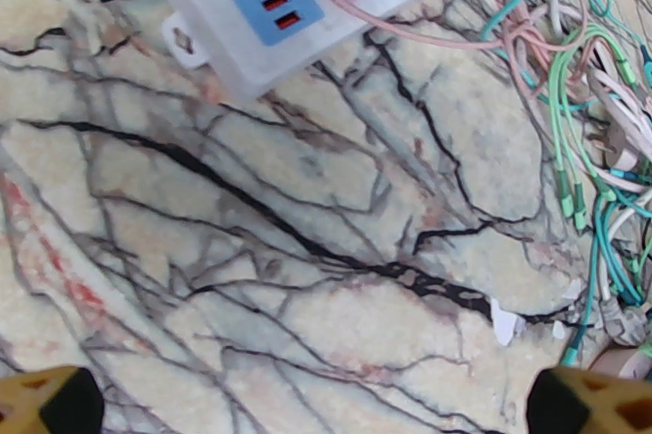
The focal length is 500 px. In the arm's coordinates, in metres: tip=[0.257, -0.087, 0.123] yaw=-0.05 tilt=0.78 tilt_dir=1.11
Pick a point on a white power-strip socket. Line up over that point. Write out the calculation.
White power-strip socket: pixel (256, 6)
Spot straight below the gripper: (189, 327)
Offset right in the picture ≈ 0.015 m
Offset up in the picture ≈ 0.132 m
Picture right, in the arm's axes = (cos(yaw), sin(yaw)) = (cos(-0.05), sin(-0.05)) = (0.999, -0.050)
Picture up, in the arm's axes = (-sin(yaw), cos(yaw)) = (0.050, 0.999)
Move = offset right × picture right + offset up × picture up = 0.015 × (0.999, -0.050) + 0.132 × (0.050, 0.999) = (0.022, 0.131) m
Goal = tip + move = (0.257, -0.087) + (0.022, 0.131) = (0.279, 0.044) m
Length of the move = √(0.022² + 0.131²) = 0.133 m
Lined up already (within 0.02 m)? 0.133 ≥ 0.02, so no
